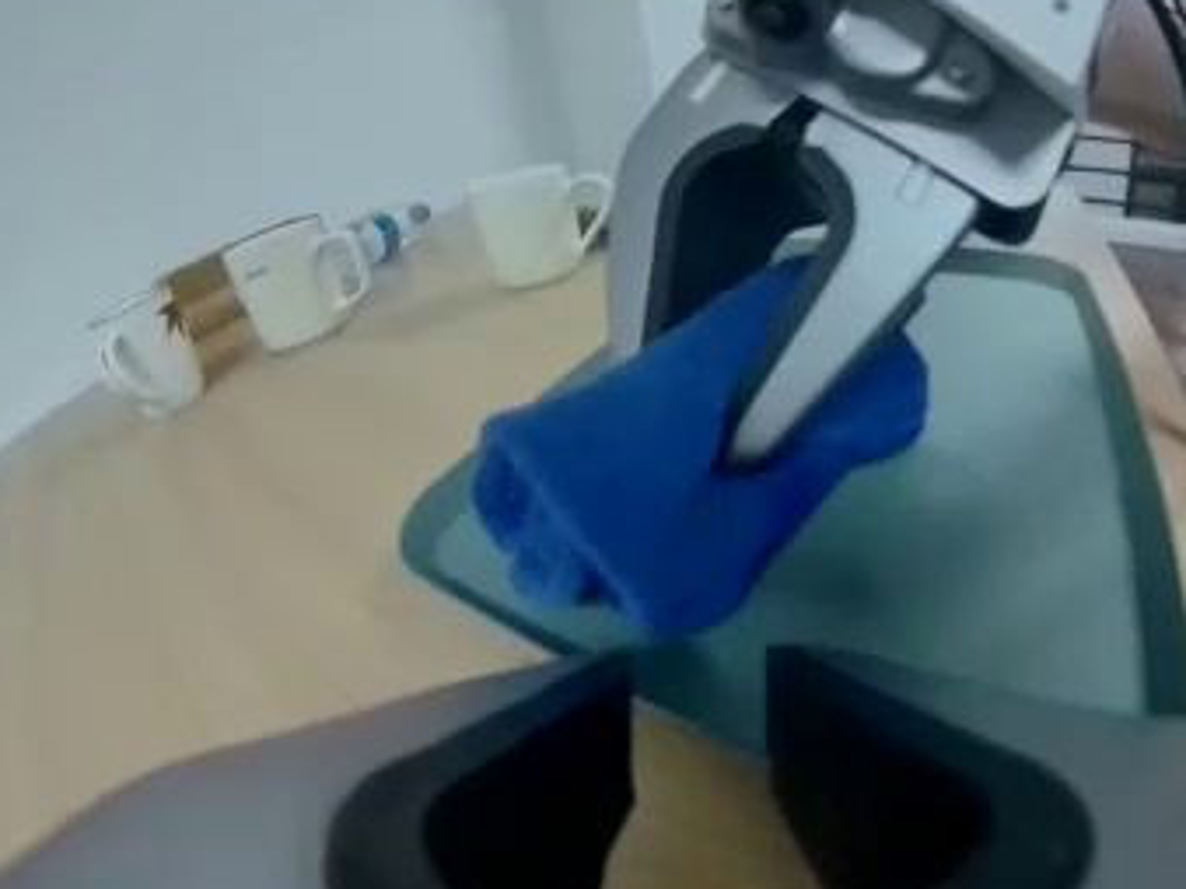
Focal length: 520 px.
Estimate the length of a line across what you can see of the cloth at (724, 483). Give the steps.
True size ≈ 6.8 cm
Edge pixels: (649, 345), (768, 563)
Size in the image = √((768 − 649)² + (563 − 345)²) = 248 px
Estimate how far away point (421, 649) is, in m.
0.15
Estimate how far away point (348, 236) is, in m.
0.39
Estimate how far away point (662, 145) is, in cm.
14.9
